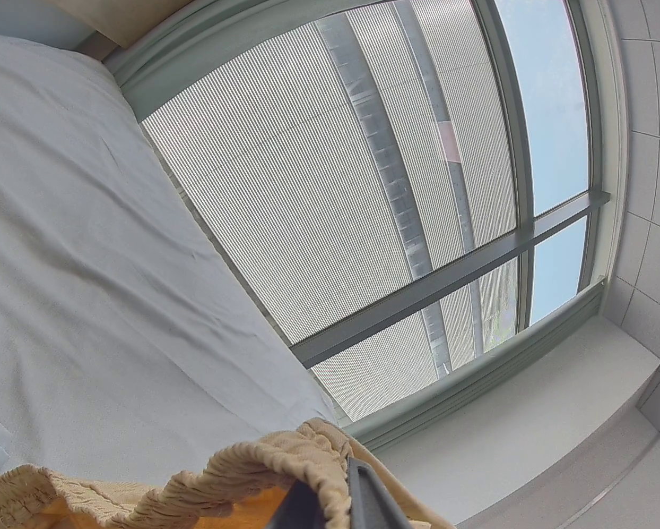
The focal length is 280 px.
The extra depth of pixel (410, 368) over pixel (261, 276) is 0.42m.
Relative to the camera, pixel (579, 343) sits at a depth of 1.83m.
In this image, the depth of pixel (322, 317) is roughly 1.50m.
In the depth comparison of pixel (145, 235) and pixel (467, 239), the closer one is pixel (145, 235).
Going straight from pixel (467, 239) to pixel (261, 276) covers 1.20m.
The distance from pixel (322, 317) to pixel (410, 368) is 0.75m.
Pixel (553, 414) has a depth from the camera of 1.50m.
